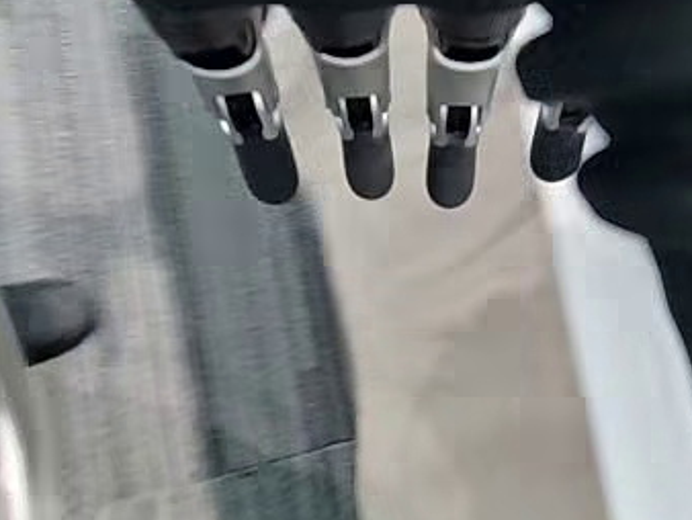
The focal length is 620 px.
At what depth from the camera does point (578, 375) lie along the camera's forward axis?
0.814 ft

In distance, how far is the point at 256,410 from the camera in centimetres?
54.4

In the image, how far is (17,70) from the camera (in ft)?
1.775

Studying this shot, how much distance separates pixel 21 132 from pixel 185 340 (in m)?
0.216

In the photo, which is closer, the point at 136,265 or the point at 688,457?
the point at 688,457

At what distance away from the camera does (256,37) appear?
4.60 inches

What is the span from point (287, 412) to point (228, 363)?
0.067 metres

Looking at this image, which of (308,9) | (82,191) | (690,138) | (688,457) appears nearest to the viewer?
(690,138)

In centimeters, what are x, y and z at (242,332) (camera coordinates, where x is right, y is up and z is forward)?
(-8.9, -6.3, 55.2)

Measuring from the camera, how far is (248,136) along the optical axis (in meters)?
0.151

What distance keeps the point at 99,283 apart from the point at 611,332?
1.384 feet

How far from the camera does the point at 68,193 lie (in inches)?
21.10

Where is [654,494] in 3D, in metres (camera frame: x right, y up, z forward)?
(0.122, -0.093, 0.236)

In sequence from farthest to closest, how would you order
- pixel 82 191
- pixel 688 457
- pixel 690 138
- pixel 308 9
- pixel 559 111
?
pixel 82 191, pixel 688 457, pixel 559 111, pixel 308 9, pixel 690 138

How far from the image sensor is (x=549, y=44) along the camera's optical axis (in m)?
0.063

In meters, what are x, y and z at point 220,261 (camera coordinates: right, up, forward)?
(-0.110, -0.001, 0.558)

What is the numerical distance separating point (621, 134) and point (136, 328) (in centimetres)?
51.7

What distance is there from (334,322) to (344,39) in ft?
1.503

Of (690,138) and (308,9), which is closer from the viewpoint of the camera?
(690,138)

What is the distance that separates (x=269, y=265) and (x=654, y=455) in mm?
388

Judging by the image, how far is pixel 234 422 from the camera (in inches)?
21.22

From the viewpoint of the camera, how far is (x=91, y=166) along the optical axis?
0.544 metres
